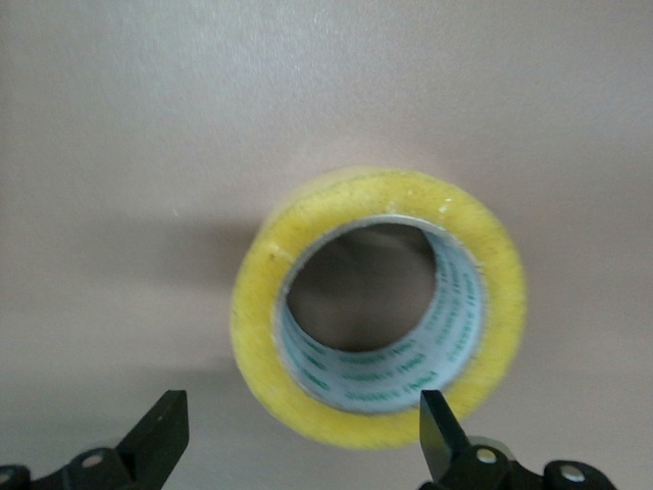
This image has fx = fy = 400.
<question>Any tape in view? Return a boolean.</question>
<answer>true</answer>
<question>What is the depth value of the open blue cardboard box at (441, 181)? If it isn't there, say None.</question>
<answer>None</answer>
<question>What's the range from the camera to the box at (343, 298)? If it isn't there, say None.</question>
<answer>None</answer>
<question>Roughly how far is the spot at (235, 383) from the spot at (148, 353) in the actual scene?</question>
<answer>1.7 inches</answer>
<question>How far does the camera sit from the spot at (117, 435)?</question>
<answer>7.6 inches</answer>
